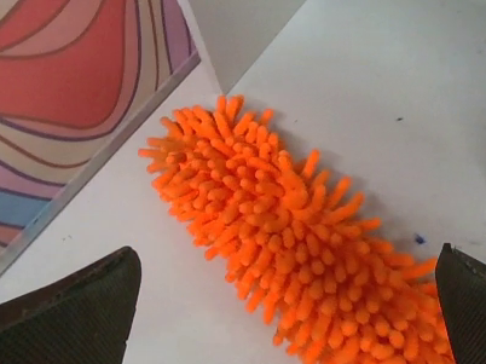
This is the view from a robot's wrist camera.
Would the gripper have to move left or right to meet the duster at pixel [317, 273]?
Answer: Right
Along the tool's pointing axis, how far past the tip is the duster at pixel [317, 273] in cm?
Answer: Around 5.6 cm
